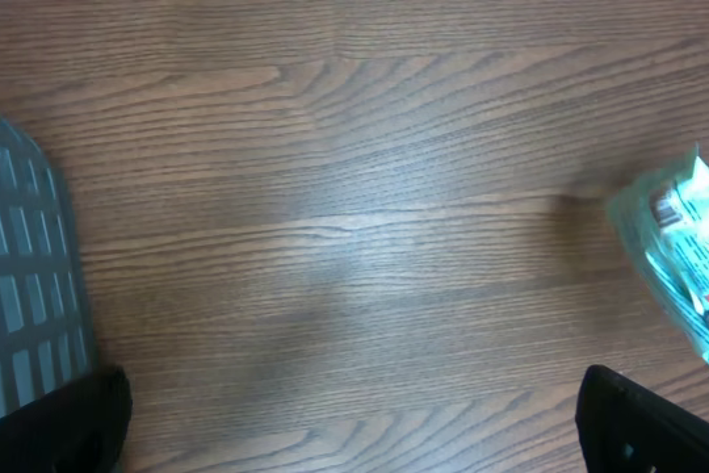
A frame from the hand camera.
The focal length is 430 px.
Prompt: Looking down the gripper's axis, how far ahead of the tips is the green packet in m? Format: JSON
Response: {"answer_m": 0.156}

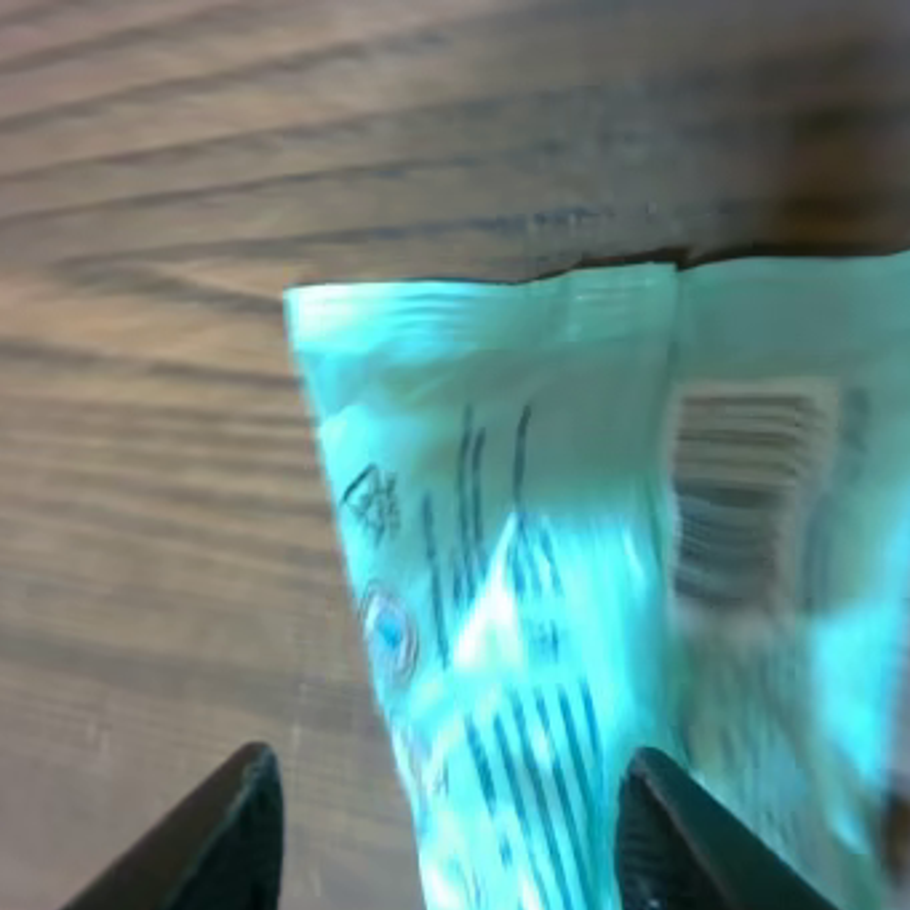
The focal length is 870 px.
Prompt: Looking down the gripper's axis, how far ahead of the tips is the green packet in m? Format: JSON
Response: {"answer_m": 0.034}

